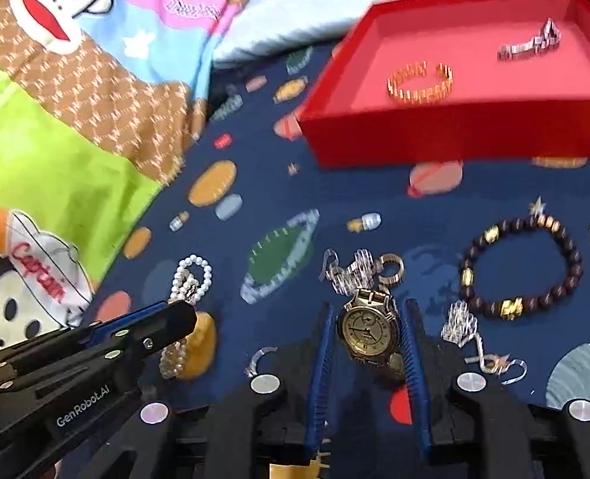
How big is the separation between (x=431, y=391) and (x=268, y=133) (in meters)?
0.309

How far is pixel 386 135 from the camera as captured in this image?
0.724ft

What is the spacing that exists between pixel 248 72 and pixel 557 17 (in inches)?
16.24

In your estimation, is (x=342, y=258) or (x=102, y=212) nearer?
(x=342, y=258)

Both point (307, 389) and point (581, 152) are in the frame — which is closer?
point (307, 389)

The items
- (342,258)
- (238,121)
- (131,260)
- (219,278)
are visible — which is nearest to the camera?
(342,258)

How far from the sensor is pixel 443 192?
0.210m

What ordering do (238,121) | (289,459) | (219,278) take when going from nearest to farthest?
(289,459), (219,278), (238,121)

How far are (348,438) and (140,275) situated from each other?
224 mm

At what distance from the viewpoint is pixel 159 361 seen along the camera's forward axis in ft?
0.766

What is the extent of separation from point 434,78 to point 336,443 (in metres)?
0.293

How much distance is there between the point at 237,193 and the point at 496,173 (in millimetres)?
202

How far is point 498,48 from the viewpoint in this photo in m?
0.278

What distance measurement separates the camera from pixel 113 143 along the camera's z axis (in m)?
0.429

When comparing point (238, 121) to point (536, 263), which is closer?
point (536, 263)

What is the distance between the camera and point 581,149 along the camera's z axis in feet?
0.547

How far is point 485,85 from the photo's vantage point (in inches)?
9.98

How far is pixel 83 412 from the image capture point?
9.5 cm

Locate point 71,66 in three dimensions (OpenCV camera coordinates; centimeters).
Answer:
(-34.2, -23.9, 42.4)

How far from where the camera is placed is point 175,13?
0.557 meters

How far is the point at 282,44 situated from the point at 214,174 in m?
0.229

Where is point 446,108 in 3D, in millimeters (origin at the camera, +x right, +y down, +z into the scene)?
(84, -75, 187)

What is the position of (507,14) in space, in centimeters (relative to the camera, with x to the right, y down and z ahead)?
(21.6, -24.5, 29.2)
